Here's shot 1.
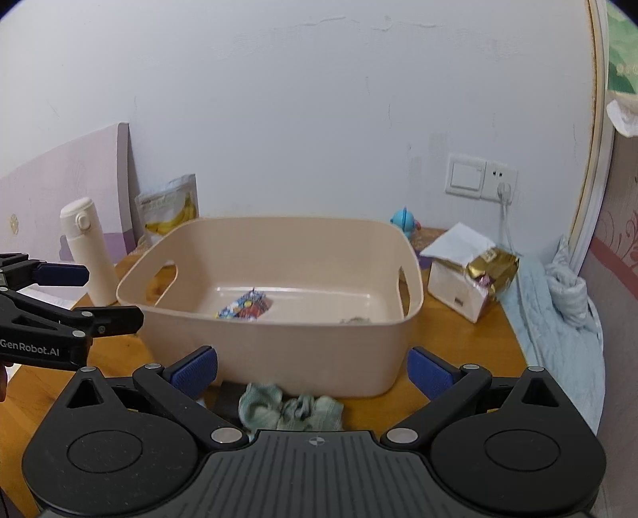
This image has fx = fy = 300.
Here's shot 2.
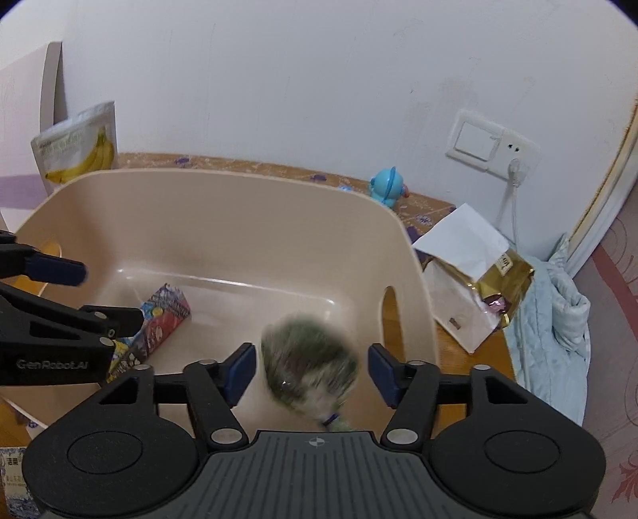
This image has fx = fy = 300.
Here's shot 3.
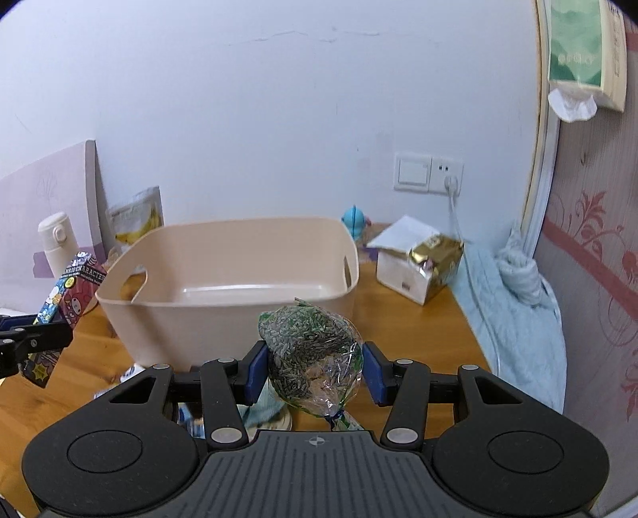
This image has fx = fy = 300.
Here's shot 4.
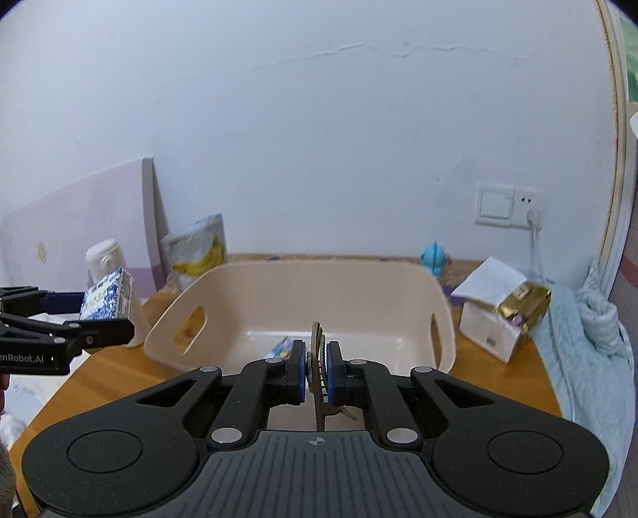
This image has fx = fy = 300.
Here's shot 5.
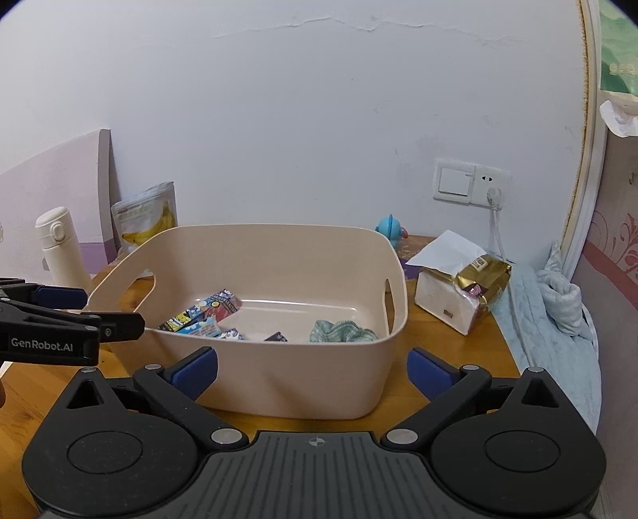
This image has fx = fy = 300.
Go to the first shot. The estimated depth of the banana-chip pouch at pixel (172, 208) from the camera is 478 millimetres.
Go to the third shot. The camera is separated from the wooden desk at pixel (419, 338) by 377 millimetres.
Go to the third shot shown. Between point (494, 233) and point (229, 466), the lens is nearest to point (229, 466).
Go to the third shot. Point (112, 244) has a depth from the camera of 734 millimetres.
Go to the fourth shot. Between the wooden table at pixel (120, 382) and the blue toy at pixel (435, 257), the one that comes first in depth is the wooden table.
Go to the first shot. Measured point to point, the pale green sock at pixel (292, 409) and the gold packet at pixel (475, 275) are 291 millimetres apart.
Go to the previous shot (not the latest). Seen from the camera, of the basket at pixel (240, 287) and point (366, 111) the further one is point (366, 111).
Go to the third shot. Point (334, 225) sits 407 millimetres from the camera.
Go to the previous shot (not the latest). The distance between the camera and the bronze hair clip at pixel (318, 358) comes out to 128 millimetres.
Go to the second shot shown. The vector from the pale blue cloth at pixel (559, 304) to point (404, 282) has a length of 394 millimetres.
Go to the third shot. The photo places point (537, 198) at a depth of 609 millimetres.
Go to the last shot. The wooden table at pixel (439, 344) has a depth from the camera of 350 millimetres.
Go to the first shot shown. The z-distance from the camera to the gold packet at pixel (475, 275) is 365 millimetres.
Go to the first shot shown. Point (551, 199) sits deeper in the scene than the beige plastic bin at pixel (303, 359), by 304 millimetres.
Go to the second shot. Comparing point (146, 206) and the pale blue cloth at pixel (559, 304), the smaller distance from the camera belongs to point (146, 206).
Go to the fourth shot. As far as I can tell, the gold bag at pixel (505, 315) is 334 millimetres from the camera.
